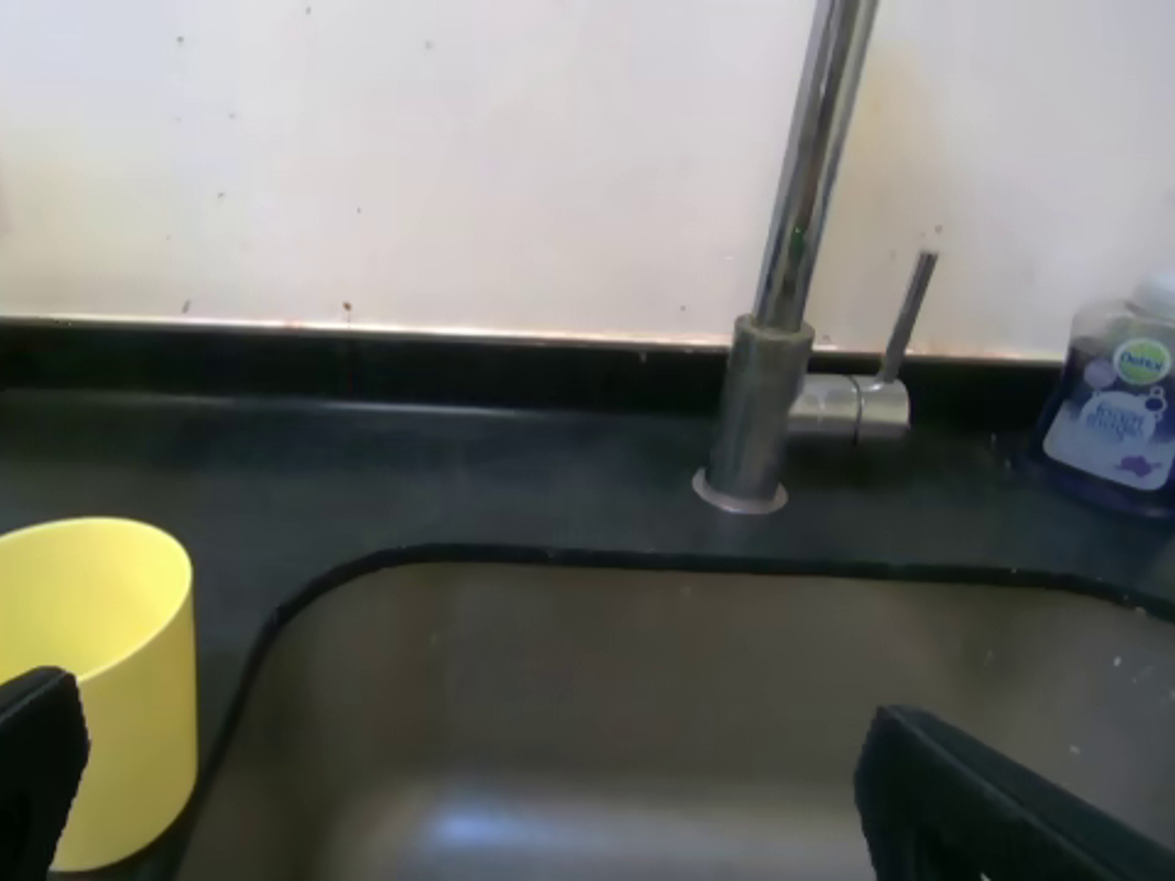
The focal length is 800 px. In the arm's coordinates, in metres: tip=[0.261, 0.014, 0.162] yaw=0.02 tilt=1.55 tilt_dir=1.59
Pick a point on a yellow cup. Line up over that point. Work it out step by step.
Yellow cup: at (64, 595)
Going straight down, the gripper lands: below the image
Error right in the image ≈ -0.134 m
Error up in the image ≈ 0.129 m
Image right, in the arm's axes = (cos(yaw), sin(yaw)) = (cos(0.02), sin(0.02)) = (1.000, 0.020)
Image up, in the arm's axes = (-sin(yaw), cos(yaw)) = (-0.020, 1.000)
Move = error right · image right + error up · image up = -0.134 · (1.000, 0.020) + 0.129 · (-0.020, 1.000) = (-0.137, 0.126) m
Goal = tip + move = (0.261, 0.014) + (-0.137, 0.126) = (0.124, 0.140) m
Distance to move = √((-0.137)² + 0.126²) = 0.186 m
Lined up before the move (within 0.02 m)? 0.186 ≥ 0.02, so no
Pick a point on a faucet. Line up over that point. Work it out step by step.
Faucet: at (782, 405)
Going straight down, the gripper lands: below the image
Error right in the image ≈ 0.141 m
Error up in the image ≈ 0.274 m
Image right, in the arm's axes = (cos(yaw), sin(yaw)) = (cos(0.02), sin(0.02)) = (1.000, 0.020)
Image up, in the arm's axes = (-sin(yaw), cos(yaw)) = (-0.020, 1.000)
Move = error right · image right + error up · image up = 0.141 · (1.000, 0.020) + 0.274 · (-0.020, 1.000) = (0.136, 0.277) m
Goal = tip + move = (0.261, 0.014) + (0.136, 0.277) = (0.397, 0.291) m
Distance to move = √(0.136² + 0.277²) = 0.309 m
Lined up before the move (within 0.02 m)? 0.309 ≥ 0.02, so no
